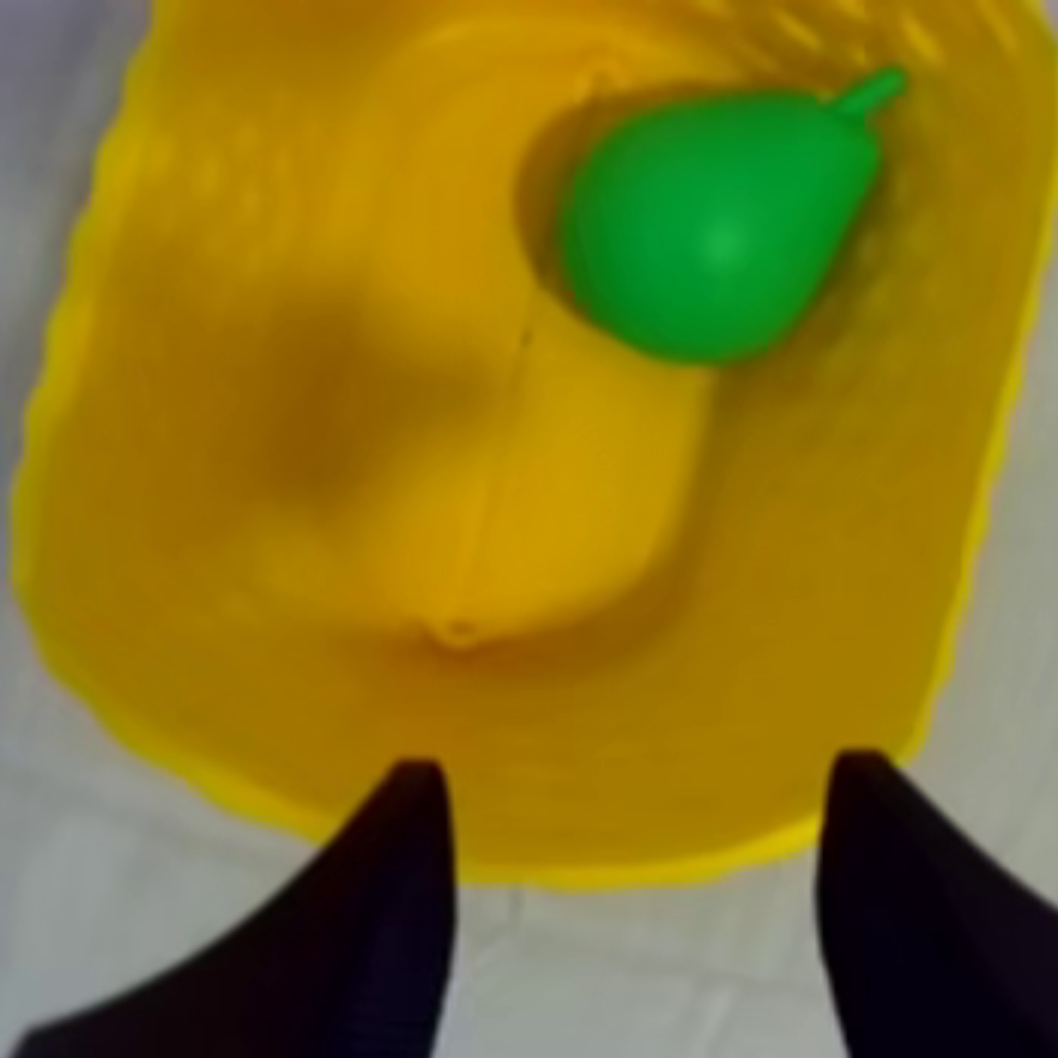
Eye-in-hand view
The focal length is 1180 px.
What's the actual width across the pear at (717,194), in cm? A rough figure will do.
Approximately 7 cm.
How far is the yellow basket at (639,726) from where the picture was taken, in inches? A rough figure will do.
12 in, roughly.
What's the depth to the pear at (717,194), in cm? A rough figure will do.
Looks like 26 cm.
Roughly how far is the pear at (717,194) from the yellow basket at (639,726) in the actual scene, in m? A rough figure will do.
Best guess: 0.13 m.
